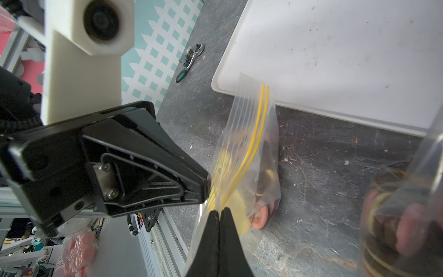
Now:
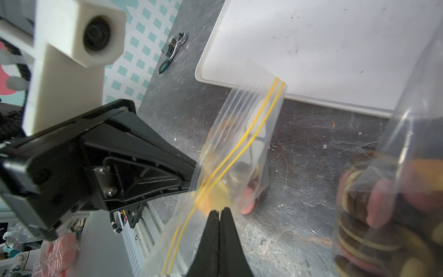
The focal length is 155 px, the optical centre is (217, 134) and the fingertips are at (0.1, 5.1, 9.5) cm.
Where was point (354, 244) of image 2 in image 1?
[382, 271]
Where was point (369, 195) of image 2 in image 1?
[399, 220]
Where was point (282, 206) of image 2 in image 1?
[301, 222]
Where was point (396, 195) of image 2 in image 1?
[429, 223]
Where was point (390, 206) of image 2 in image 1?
[422, 233]
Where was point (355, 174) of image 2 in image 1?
[382, 196]
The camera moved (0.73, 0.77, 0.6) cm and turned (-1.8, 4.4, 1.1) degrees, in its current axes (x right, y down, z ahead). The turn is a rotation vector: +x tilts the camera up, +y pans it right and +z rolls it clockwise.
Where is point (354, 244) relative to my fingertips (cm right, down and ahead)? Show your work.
Same point in image 1: (382, 271)
Lens distortion: small
Corrected for the turn = (382, 271) rotated by (1.8, -4.4, -1.1) degrees = (357, 250)
Disparity in y = 250 - 244 = 6 px, too small to triangulate
Estimated depth ≈ 10.3 cm
Right of the camera ≈ 9.1 cm
Down from the camera ≈ 6.9 cm
Offset = (right, down, depth) - fingertips = (9.1, 6.9, 10.3) - (0.1, 5.1, 9.5) = (9.0, 1.8, 0.8) cm
Would the fingertips close on that exact spot? no
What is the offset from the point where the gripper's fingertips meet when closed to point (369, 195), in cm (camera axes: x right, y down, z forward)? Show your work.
Same point in image 1: (399, 220)
Lens distortion: small
Corrected for the turn = (399, 220) rotated by (1.8, -4.4, -1.1) degrees = (372, 204)
Disparity in y = 204 - 195 = 9 px, too small to triangulate
Estimated depth ≈ 9.4 cm
Right of the camera ≈ 9.3 cm
Down from the camera ≈ 3.5 cm
Offset = (right, down, depth) - fingertips = (9.3, 3.5, 9.4) - (0.1, 5.1, 9.5) = (9.2, -1.6, -0.1) cm
Would the fingertips close on that exact spot? no
